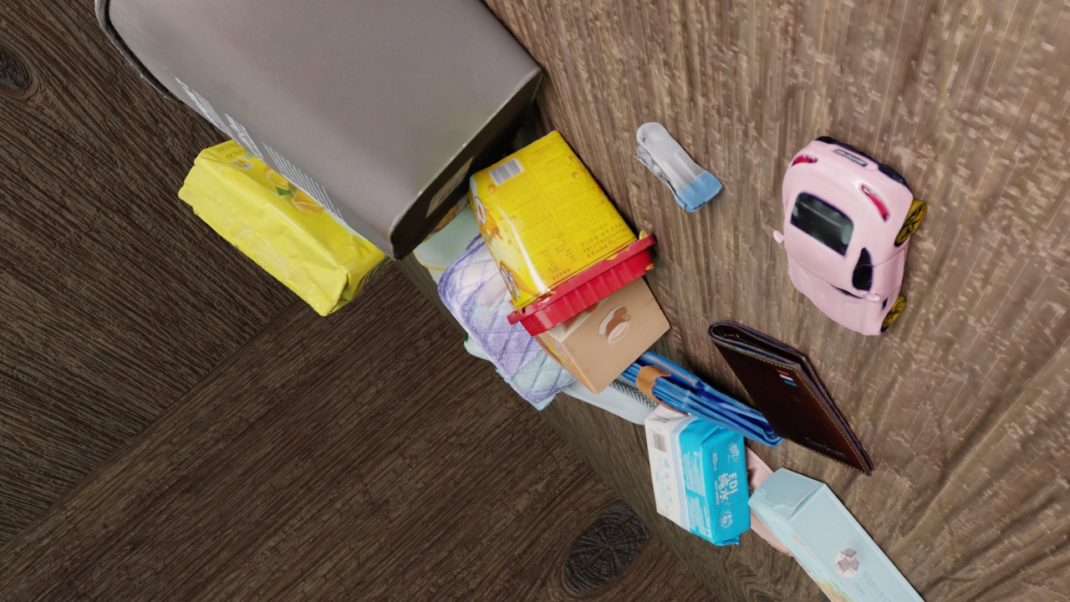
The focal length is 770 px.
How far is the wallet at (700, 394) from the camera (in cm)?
66.8
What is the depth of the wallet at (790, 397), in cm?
55.0
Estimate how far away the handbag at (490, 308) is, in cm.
77.3
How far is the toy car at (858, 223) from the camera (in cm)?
33.8
